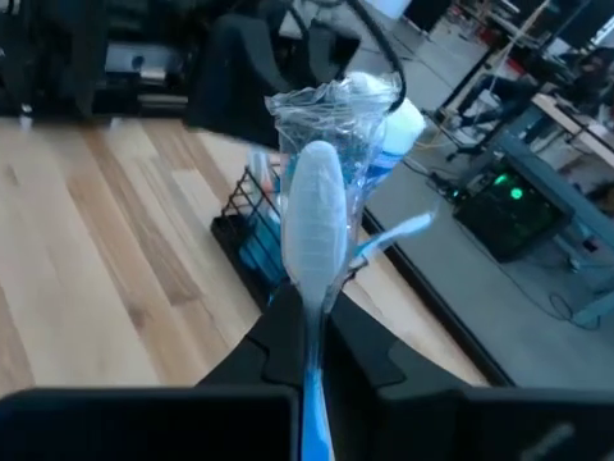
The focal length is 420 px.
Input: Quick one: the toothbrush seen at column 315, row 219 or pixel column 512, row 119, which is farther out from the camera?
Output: pixel column 512, row 119
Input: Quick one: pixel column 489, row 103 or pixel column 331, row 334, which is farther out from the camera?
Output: pixel column 489, row 103
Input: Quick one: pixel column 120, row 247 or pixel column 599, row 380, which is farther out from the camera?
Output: pixel column 599, row 380
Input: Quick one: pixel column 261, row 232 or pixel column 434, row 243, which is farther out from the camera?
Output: pixel column 434, row 243
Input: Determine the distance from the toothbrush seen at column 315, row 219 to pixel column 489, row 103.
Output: about 4.06 meters
